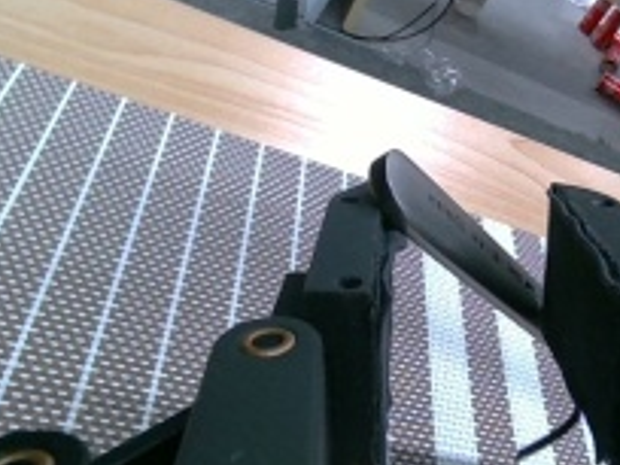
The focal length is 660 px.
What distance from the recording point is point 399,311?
171mm

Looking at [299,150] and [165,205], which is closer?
[165,205]

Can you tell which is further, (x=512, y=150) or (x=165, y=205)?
(x=512, y=150)

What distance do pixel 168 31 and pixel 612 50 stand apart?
2.148m

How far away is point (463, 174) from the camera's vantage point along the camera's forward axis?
219mm

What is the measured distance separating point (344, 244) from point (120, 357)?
7.0cm

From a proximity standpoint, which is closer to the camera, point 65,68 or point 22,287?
point 22,287

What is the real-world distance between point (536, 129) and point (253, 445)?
1610mm

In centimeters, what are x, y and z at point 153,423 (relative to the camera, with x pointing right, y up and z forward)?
(-2.9, -3.6, 13.3)

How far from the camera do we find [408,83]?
145.6cm

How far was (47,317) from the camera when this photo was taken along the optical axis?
140 mm

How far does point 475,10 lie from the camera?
5.909 feet

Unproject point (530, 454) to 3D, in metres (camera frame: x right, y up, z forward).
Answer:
(0.054, -0.054, 0.157)

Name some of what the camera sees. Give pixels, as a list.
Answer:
- dark slim handle (460, 241)

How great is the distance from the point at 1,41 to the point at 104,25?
2.9cm

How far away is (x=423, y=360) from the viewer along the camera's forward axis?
165 millimetres

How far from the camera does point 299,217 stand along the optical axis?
180mm

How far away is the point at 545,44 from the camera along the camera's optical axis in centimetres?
187.6
